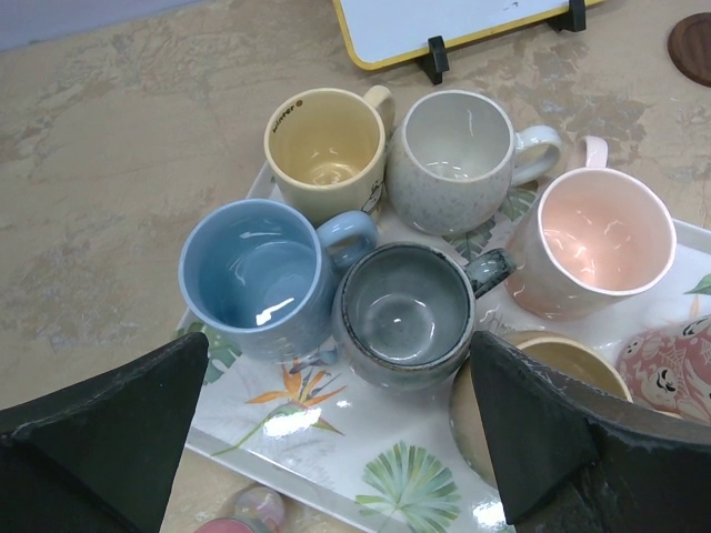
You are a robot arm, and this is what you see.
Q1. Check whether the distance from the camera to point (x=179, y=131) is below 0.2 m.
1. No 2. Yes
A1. 1.

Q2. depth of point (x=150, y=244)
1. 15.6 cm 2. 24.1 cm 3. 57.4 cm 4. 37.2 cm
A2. 4.

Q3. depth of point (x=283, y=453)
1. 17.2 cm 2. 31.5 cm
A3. 2.

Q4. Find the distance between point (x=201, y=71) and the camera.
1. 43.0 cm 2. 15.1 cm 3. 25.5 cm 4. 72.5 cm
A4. 1.

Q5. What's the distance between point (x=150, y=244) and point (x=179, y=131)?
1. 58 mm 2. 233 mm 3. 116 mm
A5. 3.

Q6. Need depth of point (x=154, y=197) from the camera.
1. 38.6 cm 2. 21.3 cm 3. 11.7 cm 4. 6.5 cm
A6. 1.

